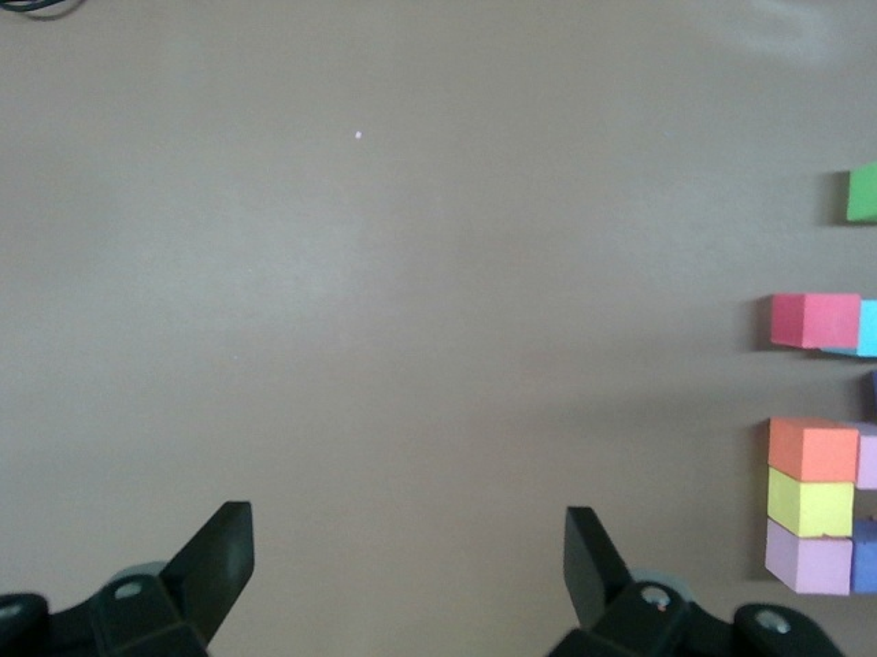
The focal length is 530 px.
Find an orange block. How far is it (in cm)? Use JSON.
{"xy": [811, 448], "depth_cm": 58.5}
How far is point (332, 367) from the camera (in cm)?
65.0
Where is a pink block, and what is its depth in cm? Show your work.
Location: (805, 320)
Endpoints: (816, 293), (816, 346)
Size in the image = 346 - 293 = 53 px
Physical size ≈ 5.9 cm
Depth = focal length * physical size / size in the image = 530 * 5.9 / 53 = 59.0 cm
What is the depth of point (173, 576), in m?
0.115
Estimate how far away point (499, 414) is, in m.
0.649
